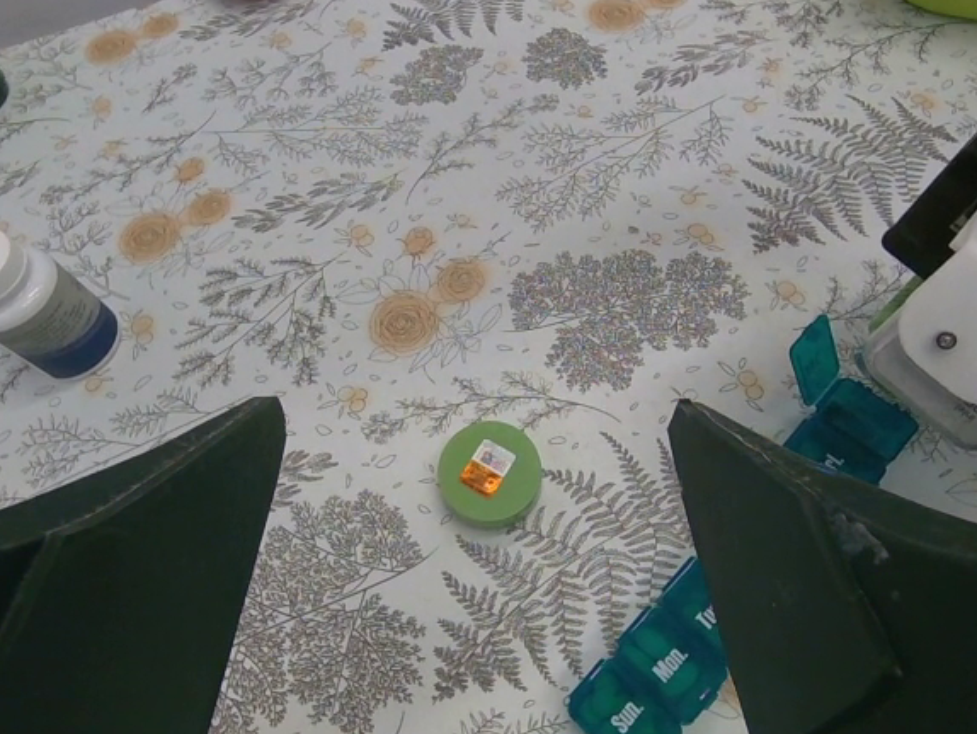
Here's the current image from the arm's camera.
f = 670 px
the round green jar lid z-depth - 0.307 m.
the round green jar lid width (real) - 0.048 m.
